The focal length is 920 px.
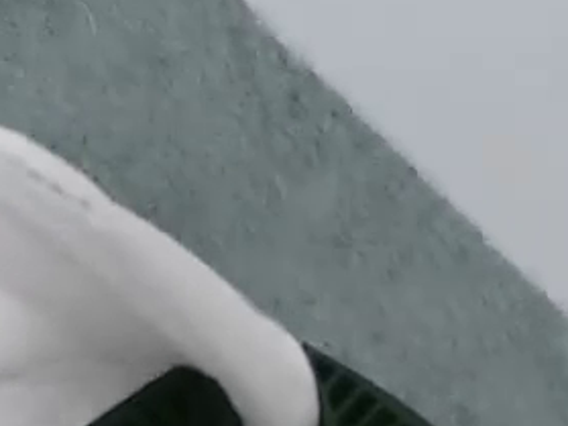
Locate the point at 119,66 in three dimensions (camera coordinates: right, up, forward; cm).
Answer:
(-4.0, 3.6, 22.6)

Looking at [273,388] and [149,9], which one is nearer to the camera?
[273,388]

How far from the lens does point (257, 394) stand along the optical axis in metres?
0.117

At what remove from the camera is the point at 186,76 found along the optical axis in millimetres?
238

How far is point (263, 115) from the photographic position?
25.2 centimetres

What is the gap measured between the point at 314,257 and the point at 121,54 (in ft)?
0.242

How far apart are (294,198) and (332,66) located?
0.153 feet

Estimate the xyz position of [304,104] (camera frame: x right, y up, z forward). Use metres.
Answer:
(0.006, 0.031, 0.264)

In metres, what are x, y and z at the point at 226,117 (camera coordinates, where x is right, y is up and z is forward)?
(-0.015, 0.025, 0.243)

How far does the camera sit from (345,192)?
0.264 m

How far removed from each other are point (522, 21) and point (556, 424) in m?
0.134

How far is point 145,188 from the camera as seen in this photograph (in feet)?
0.723

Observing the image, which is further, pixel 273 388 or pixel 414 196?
pixel 414 196

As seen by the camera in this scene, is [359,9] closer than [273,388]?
No

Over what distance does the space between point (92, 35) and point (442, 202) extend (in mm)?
125

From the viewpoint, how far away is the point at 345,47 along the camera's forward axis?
10.53 inches

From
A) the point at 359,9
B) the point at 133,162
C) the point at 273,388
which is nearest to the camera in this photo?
the point at 273,388

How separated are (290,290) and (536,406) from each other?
0.105 metres

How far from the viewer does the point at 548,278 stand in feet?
1.027

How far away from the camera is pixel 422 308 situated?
272 millimetres

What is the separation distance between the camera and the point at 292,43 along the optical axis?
0.269 m

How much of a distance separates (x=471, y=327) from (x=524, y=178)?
0.050 m

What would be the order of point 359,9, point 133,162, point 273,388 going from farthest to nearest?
point 359,9 > point 133,162 > point 273,388
